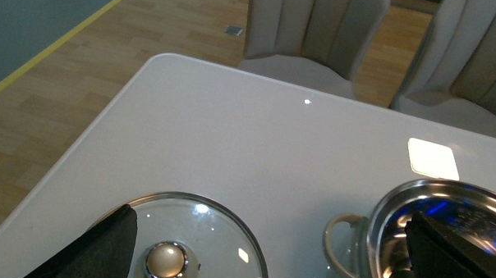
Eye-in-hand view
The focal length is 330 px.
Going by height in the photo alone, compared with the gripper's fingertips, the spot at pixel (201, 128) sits higher.
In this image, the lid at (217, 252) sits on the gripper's left.
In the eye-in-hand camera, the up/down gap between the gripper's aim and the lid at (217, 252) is 26.0 cm down.
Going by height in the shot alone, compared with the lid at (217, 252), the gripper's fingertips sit higher.
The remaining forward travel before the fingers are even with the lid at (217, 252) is 22.4 cm.
